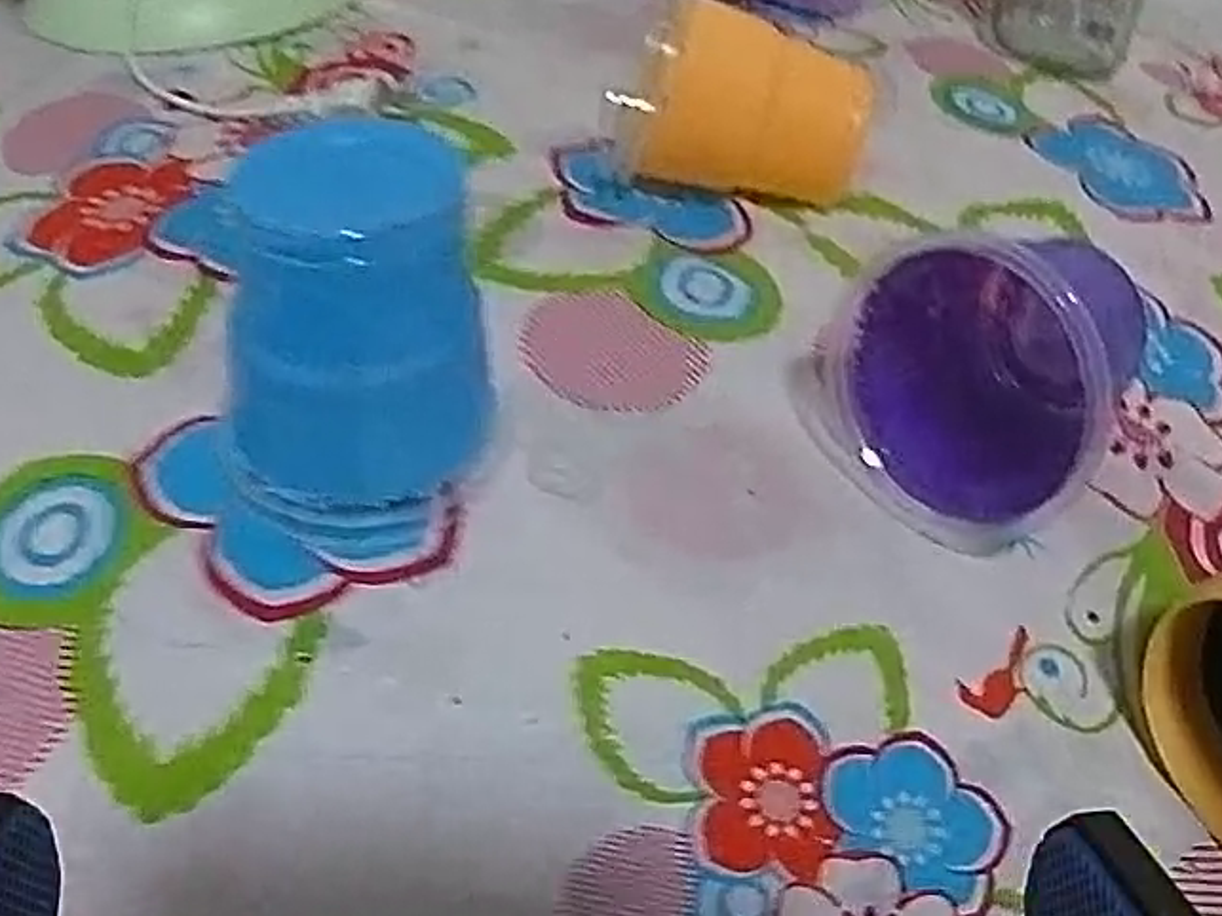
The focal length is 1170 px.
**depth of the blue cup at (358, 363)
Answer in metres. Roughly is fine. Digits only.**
0.25

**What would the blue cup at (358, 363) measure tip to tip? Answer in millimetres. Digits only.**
93

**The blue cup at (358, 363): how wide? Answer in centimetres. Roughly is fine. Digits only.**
6

